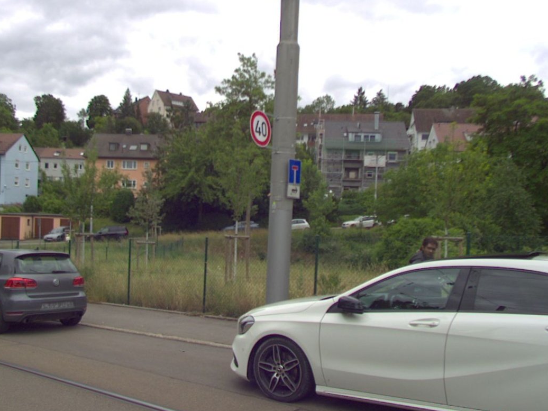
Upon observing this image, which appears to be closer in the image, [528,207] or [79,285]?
[79,285]

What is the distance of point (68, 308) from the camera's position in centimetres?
893

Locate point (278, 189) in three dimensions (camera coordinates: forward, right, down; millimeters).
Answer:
(9174, 41, -260)

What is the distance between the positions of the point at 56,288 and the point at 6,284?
2.93ft

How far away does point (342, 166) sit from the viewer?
82039 millimetres

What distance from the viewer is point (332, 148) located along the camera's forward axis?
81.5 m

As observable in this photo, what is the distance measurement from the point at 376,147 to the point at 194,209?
35.1 meters

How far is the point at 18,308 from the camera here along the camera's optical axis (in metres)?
8.28

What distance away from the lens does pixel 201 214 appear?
58.4m

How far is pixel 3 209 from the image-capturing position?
245 ft

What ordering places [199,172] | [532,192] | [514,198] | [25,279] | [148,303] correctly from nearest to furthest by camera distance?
[25,279] → [148,303] → [514,198] → [532,192] → [199,172]

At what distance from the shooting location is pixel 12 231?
188 ft

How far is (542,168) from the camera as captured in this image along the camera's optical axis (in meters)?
48.1

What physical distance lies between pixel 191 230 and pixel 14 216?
3041 centimetres

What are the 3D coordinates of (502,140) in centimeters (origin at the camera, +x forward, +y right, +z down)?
(4913, 1952, -539)

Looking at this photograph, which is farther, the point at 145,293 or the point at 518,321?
the point at 145,293

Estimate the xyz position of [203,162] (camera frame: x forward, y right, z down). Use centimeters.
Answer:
(5407, -741, -432)

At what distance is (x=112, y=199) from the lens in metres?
16.1

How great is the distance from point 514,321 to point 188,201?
5554 centimetres

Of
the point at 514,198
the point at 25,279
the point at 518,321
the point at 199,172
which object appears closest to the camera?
the point at 518,321

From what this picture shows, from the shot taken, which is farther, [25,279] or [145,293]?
[145,293]

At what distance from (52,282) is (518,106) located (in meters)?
44.5

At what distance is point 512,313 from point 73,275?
7534 mm
